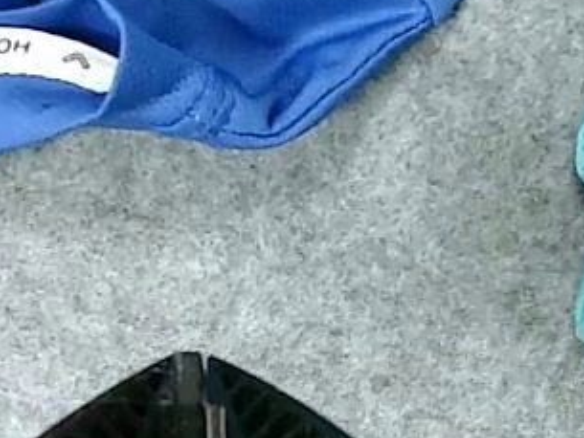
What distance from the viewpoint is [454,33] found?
17.5cm

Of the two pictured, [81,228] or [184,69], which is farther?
[81,228]

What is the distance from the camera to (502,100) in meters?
0.176

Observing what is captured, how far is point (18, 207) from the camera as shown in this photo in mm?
192

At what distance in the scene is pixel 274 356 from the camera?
0.632 ft

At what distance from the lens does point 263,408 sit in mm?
119

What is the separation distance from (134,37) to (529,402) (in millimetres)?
111

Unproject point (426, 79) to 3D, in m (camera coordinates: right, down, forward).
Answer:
(0.027, -0.028, 0.177)

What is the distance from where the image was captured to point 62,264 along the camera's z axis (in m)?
0.194

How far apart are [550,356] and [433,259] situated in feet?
0.104

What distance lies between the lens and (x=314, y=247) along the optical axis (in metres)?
0.187

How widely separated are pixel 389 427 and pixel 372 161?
59 millimetres

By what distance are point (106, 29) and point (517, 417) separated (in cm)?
11.6

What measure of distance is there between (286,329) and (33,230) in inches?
2.40

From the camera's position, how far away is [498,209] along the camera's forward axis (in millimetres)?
180

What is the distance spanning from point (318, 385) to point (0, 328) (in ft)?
0.245

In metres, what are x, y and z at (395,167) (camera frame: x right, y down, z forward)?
(0.021, -0.011, 0.181)

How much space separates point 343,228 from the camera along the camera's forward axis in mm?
185

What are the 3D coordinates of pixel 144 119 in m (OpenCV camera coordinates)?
(-0.026, -0.017, 0.151)
